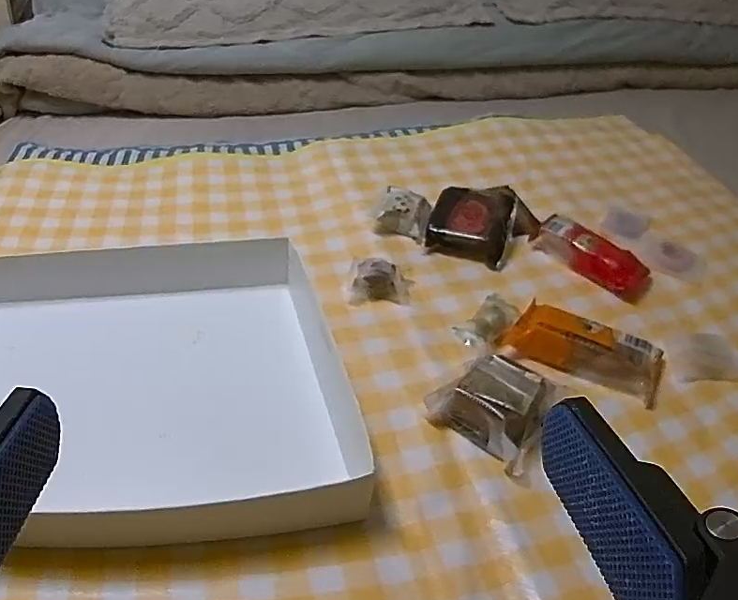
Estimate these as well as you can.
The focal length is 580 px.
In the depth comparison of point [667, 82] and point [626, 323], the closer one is point [626, 323].
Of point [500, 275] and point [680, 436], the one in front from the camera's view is point [680, 436].
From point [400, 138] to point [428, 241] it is 253 mm.
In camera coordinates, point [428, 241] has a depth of 581 mm.
